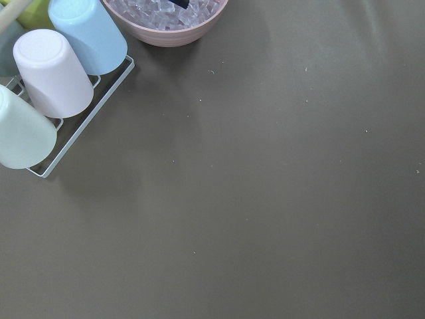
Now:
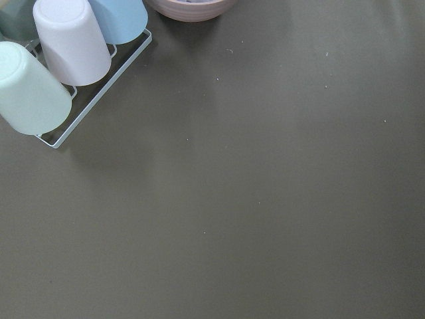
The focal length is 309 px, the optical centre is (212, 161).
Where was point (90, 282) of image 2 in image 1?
[84, 307]
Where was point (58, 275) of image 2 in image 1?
[52, 303]
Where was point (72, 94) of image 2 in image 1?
[56, 126]
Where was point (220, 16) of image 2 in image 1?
[199, 40]
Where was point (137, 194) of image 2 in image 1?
[127, 218]
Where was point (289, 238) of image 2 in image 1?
[278, 252]
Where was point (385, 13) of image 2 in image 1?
[361, 26]
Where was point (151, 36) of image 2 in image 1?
[134, 62]
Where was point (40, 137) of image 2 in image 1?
[29, 168]
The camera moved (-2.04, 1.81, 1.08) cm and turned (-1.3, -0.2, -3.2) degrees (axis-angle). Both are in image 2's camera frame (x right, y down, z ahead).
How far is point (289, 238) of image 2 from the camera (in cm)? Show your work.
In image 1: (278, 252)
Lens distortion: small
Without the rotation = (278, 252) rotated by (1.3, 0.2, 3.2) degrees = (274, 248)
Disparity in x = 274 − 289 = -15 px
Pixels from centre = 274 − 212 = 62 px
Depth = (focal length × move right − pixels from centre × move ahead) ÷ disparity = (309 × (-2.04) − 62 × 1.08) ÷ (-15) = (-630.36 − 66.96) ÷ (-15) = -697.32 ÷ (-15) = 46.5 cm
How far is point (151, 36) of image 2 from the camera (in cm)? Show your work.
In image 1: (134, 62)
Lens distortion: small
Without the rotation = (134, 62) rotated by (1.3, 0.2, 3.2) degrees = (140, 50)
Disparity in y = 50 − 36 = 14 px
Pixels from centre = 50 − 161 = -111 px
Depth = (focal length × move down − pixels from centre × move ahead) ÷ disparity = (309 × 1.81 − (-111) × 1.08) ÷ 14 = (559.29 − (-119.88)) ÷ 14 = 679.17 ÷ 14 = 48.5 cm
